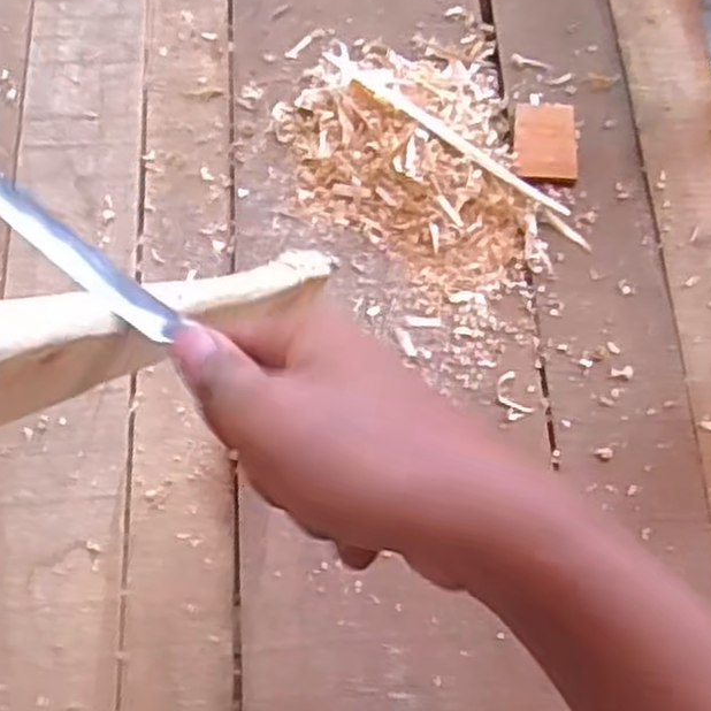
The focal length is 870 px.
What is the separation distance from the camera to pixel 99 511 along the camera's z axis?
52.1 cm

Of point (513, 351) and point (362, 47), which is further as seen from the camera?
point (362, 47)

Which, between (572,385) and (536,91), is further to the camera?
(536,91)

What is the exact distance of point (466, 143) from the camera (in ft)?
1.997

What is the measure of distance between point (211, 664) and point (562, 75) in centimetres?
48.8

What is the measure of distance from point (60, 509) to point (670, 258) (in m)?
0.435

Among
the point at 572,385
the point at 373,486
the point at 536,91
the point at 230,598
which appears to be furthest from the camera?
the point at 536,91

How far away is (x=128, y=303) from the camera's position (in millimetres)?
313

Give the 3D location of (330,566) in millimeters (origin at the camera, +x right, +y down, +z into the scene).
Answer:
(-15, 125, 507)

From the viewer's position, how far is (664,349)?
22.70 inches

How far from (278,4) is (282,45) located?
38mm

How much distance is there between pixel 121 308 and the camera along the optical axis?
309mm

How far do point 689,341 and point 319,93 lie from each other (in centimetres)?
31.2

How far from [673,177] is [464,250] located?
6.81 inches

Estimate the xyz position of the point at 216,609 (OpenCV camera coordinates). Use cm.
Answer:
(-8.2, 14.9, 50.3)

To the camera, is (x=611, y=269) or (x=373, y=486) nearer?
(x=373, y=486)

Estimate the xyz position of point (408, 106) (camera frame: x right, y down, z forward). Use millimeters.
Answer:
(37, -174, 614)

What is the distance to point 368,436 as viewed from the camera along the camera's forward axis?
250 millimetres

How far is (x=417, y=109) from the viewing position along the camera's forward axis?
61.3 cm

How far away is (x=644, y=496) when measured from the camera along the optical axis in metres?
0.539

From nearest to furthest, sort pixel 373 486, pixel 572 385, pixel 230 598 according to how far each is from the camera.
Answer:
1. pixel 373 486
2. pixel 230 598
3. pixel 572 385

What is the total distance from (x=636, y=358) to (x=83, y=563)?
37.3 cm

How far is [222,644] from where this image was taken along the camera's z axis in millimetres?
496
